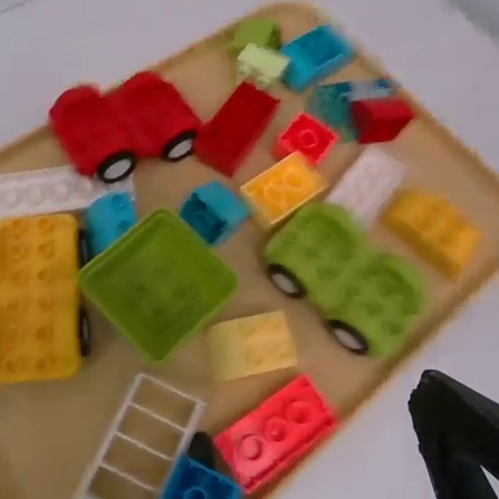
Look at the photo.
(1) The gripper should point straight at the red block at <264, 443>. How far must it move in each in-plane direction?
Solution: About 3.5 centimetres to the right and 13.2 centimetres down.
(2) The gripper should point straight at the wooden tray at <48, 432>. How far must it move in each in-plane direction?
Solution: About 8.4 centimetres to the left and 13.2 centimetres down.
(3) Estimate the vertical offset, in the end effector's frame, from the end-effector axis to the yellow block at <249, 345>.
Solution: The up/down offset of the yellow block at <249, 345> from the tool axis, in the tool frame, is 9.2 centimetres down.
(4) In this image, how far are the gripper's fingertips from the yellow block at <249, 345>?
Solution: I'd put it at 15.7 centimetres.
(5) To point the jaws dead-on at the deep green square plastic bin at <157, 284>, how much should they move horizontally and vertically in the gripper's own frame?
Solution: In the gripper frame, pointing the fingers straight at the deep green square plastic bin at <157, 284> calls for a shift of 2.3 centimetres to the left and 6.1 centimetres down.
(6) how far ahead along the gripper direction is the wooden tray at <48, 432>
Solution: Approx. 9.8 centimetres.
